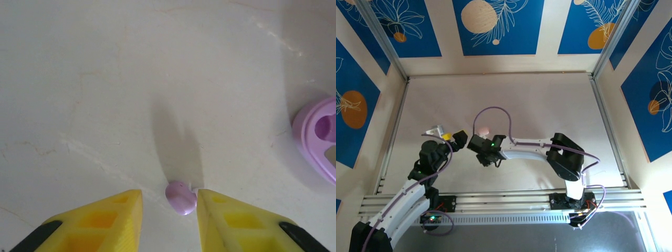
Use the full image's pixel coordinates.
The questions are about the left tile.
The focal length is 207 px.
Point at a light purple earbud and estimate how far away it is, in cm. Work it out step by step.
Position in the image: (182, 197)
Edges: (179, 213), (182, 181)
Size in pixels = √((182 - 179)² + (213 - 181)²) = 32 px
Actual size ≈ 1.9 cm
Depth = focal length × actual size / size in pixels = 207 × 1.9 / 32 = 12.3 cm
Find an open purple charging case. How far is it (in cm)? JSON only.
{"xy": [318, 137], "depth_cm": 11.2}
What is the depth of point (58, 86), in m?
0.130
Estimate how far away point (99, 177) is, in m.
0.137
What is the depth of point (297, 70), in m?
0.125
